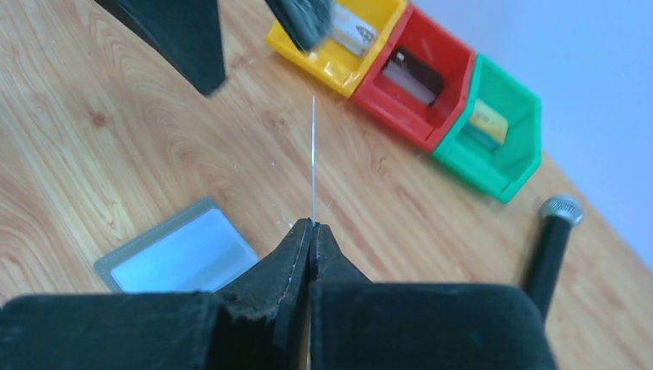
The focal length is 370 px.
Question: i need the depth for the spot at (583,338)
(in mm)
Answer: 453mm

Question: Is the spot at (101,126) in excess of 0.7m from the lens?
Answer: Nope

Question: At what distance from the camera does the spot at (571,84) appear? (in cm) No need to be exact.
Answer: 57cm

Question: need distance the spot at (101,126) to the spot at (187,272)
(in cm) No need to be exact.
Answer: 15cm

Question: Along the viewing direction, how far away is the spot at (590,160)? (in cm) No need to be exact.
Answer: 59cm

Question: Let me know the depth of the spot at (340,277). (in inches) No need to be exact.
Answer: 3in

